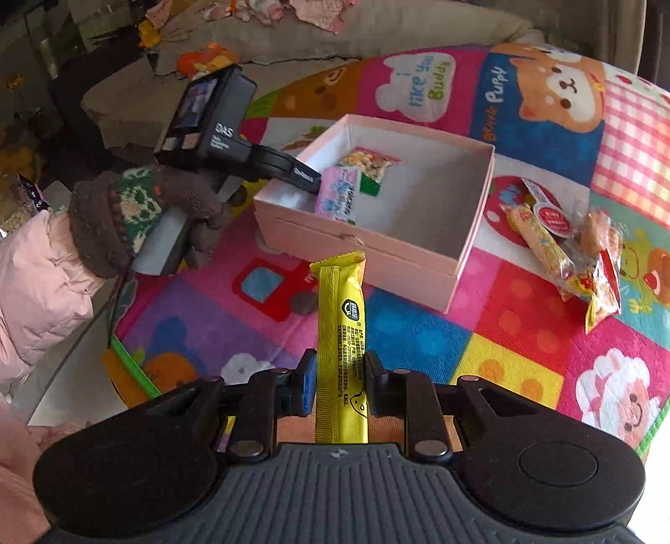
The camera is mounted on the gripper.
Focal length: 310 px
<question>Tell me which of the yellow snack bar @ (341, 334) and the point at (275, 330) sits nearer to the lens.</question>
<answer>the yellow snack bar @ (341, 334)</answer>
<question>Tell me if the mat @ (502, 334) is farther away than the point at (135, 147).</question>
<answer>no</answer>
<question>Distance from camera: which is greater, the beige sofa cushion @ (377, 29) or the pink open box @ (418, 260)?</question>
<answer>the beige sofa cushion</answer>
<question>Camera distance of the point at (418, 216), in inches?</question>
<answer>13.2 in</answer>
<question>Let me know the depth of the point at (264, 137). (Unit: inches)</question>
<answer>22.7 in</answer>
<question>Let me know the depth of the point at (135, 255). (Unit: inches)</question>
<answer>8.7 in</answer>
